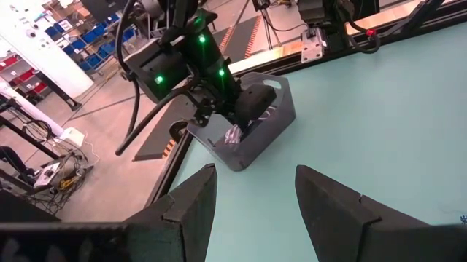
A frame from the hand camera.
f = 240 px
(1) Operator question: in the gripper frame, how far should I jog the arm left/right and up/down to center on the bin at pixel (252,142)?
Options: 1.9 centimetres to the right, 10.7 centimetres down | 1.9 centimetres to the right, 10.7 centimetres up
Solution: 1.9 centimetres to the right, 10.7 centimetres down
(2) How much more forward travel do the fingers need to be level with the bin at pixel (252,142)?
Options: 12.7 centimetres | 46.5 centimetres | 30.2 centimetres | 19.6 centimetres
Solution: 30.2 centimetres
